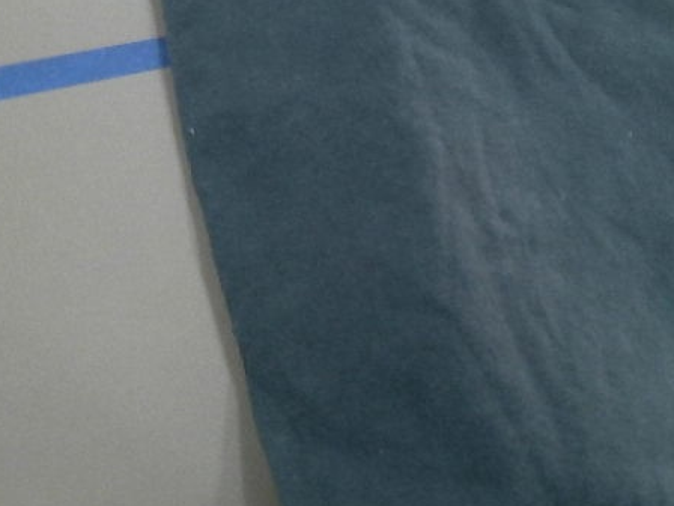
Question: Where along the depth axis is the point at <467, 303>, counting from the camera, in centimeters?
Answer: 18

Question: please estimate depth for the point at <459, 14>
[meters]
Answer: 0.21

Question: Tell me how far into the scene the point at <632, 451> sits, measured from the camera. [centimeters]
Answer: 17

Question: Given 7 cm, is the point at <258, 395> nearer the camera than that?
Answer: No

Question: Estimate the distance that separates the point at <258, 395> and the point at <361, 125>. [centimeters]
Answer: 8

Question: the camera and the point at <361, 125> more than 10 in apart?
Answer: No

